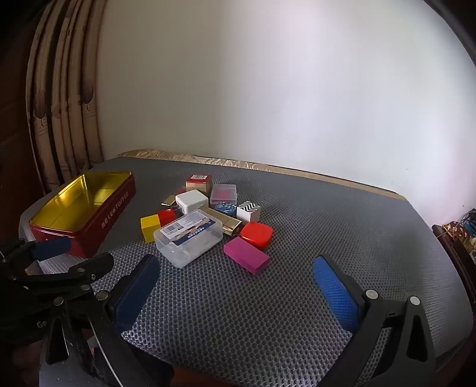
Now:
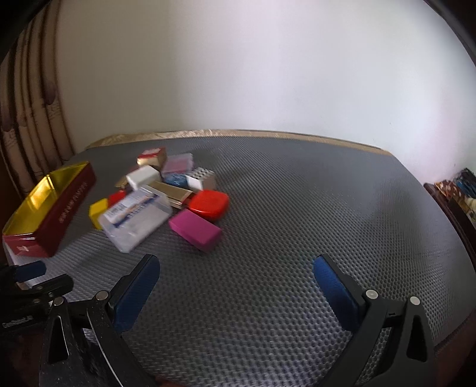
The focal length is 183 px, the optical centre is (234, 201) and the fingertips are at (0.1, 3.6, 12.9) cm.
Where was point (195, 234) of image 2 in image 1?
[248, 259]
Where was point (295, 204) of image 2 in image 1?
[326, 239]
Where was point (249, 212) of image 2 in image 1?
[288, 245]
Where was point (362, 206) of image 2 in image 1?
[377, 244]
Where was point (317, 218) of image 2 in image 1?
[343, 253]
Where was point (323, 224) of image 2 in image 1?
[347, 258]
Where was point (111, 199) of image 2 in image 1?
[161, 215]
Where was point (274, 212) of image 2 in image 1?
[309, 246]
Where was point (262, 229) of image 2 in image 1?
[300, 259]
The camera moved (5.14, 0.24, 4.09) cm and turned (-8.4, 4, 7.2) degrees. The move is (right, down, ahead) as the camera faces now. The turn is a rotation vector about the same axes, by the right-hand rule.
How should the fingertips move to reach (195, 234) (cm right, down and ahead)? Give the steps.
Match in image 1: (248, 259)
Lens distortion: small
Corrected for the turn = (248, 259) rotated by (8.4, -4, -7.2) degrees = (240, 229)
Disparity in x = 240 − 195 = 45 px
Pixels from centre = 240 − 234 = 6 px
Depth = (focal length × move right − pixels from centre × move ahead) ÷ disparity = (183 × 5.14 − 6 × 4.09) ÷ 45 = (940.62 − 24.54) ÷ 45 = 916.08 ÷ 45 = 20.4 cm
Right of the camera ≈ -4.5 cm
Down from the camera ≈ 3.7 cm
Offset = (right, down, depth) − fingertips = (-4.5, 3.7, 20.4) − (0.1, 3.6, 12.9) = (-4.6, 0.1, 7.5) cm
Between the fingers? no
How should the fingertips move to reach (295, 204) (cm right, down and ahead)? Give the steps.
Match in image 1: (326, 239)
Lens distortion: too large to triangulate
Estimated depth ≈ 25.0 cm
Right of the camera ≈ 8.8 cm
Down from the camera ≈ 0.3 cm
Offset = (right, down, depth) − fingertips = (8.8, 0.3, 25.0) − (0.1, 3.6, 12.9) = (8.7, -3.3, 12.1) cm
Between the fingers? no
